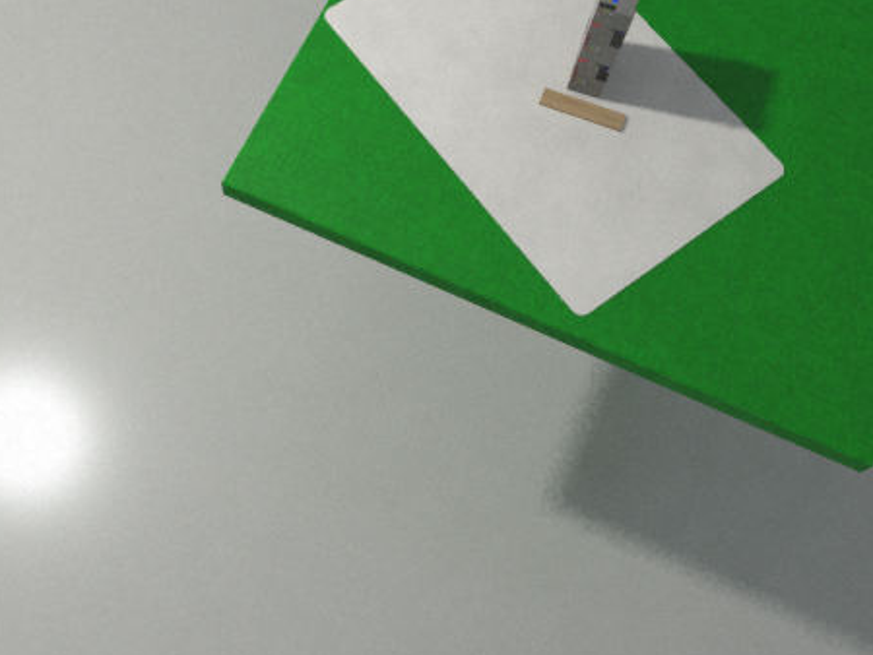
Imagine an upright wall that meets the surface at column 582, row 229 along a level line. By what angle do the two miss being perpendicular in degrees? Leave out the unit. 0
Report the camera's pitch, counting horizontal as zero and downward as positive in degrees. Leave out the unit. 68
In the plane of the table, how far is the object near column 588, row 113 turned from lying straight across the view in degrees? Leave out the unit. 19
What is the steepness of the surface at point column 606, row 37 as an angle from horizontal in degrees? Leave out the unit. 90
